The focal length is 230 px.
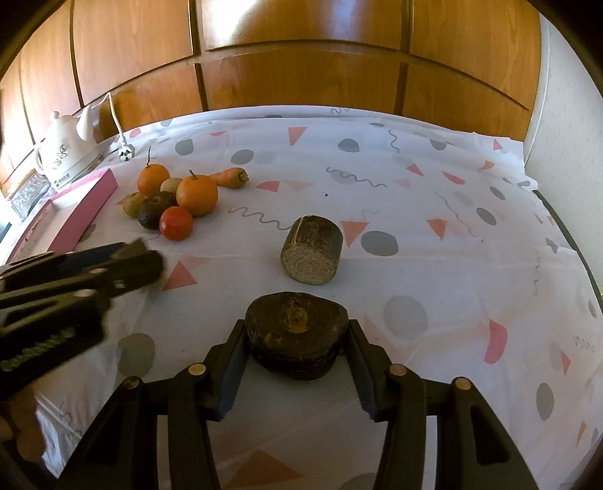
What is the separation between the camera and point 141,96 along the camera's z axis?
322 millimetres

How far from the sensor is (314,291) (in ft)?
0.464

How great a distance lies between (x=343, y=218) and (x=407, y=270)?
0.221ft

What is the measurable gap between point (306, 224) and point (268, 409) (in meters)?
0.103

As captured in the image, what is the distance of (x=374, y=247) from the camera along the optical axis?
0.166 m

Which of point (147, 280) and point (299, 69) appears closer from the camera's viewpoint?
point (147, 280)

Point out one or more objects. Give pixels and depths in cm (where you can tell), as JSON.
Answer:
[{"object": "dark round wooden slab", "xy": [296, 335], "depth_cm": 9.7}, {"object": "patterned tablecloth", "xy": [414, 211], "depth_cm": 19.6}, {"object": "white kettle", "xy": [65, 155]}]

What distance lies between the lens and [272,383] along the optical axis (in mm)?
104

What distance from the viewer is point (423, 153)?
0.261 metres

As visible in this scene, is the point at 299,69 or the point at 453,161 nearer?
the point at 453,161

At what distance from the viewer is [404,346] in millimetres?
116

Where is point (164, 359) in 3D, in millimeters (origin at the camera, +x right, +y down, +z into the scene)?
(-75, 54, 108)

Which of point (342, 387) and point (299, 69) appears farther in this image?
point (299, 69)

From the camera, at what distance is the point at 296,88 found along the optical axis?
13.38 inches

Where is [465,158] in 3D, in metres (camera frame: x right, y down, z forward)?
(0.253, -0.157, 0.253)

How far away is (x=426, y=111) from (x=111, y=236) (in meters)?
0.547

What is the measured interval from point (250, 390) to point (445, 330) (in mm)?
119

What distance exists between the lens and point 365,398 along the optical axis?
0.073 metres
